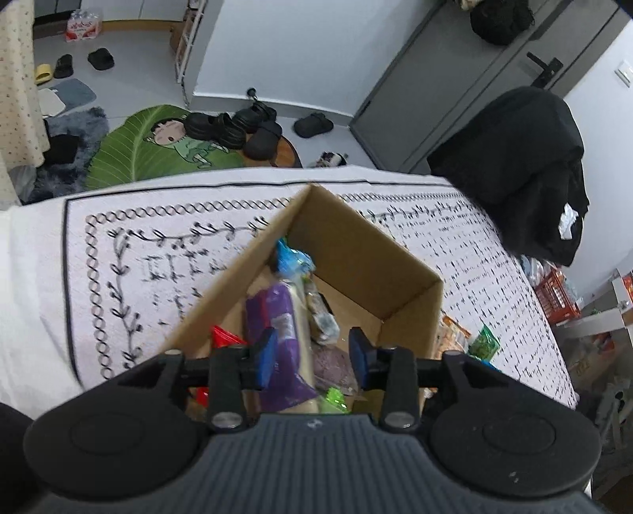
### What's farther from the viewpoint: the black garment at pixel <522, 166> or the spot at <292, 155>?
That's the spot at <292, 155>.

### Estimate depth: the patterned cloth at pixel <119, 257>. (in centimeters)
The patterned cloth at pixel <119, 257> sits about 22.6 centimeters away.

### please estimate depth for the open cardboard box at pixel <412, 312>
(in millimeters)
Maybe 267 millimeters.

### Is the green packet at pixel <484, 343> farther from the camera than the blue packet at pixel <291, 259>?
yep

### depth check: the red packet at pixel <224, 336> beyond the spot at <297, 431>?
yep

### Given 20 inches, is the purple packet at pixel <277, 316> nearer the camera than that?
yep

